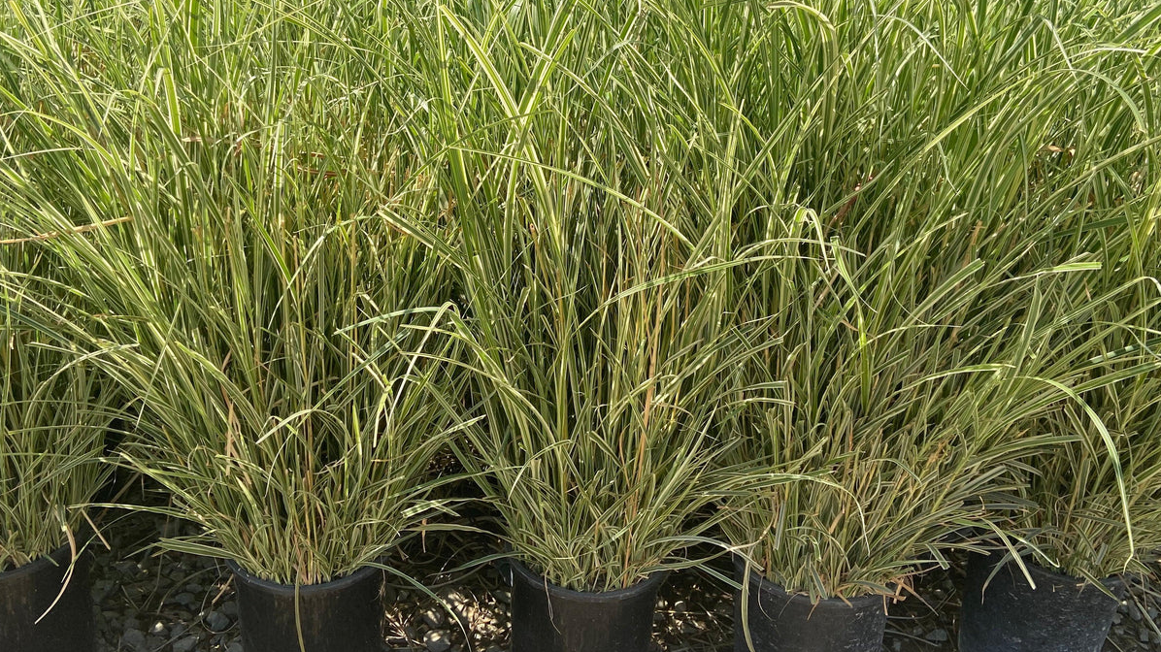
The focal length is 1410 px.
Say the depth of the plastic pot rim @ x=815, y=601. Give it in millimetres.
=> ~1488mm
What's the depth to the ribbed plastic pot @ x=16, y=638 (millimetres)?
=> ~1599mm
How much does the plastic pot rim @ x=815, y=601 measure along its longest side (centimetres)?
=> ~15.3cm
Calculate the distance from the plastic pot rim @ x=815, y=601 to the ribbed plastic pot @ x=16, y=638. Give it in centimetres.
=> ~89.9cm
